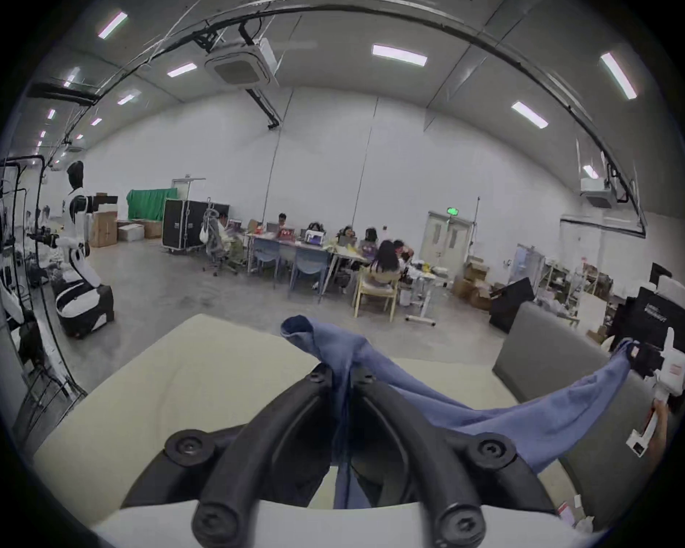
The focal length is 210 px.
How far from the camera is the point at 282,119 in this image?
16.265 feet

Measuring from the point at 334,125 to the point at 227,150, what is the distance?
3.453 meters

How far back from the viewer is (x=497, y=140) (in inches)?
185.28

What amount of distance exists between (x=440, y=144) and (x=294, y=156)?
4327mm

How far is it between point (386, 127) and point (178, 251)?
664.0 centimetres

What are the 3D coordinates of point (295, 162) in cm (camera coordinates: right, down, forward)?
(-132.0, -317.5, 526.5)

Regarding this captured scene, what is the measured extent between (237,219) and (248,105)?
12.748 feet

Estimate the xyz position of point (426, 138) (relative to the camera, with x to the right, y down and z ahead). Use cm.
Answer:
(246.8, -400.8, 496.0)

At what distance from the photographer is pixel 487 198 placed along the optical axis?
205.95 inches

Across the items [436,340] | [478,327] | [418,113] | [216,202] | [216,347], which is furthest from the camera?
[216,202]

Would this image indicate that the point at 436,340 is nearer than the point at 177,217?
Yes

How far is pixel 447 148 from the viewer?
16.341 ft

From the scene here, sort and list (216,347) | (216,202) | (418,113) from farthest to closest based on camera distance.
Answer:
(216,202) → (418,113) → (216,347)

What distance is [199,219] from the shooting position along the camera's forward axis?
4.235 metres

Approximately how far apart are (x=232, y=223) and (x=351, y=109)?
4690mm

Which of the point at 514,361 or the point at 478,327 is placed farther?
the point at 478,327

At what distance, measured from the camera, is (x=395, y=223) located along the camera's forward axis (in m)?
5.560

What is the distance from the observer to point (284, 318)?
93.73 inches

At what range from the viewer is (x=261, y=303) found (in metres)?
2.630

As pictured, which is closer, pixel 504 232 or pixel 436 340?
pixel 436 340

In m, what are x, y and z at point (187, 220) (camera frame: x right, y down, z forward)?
(-3.594, -1.249, 3.838)

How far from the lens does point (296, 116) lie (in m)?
4.939

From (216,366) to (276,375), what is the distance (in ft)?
0.931
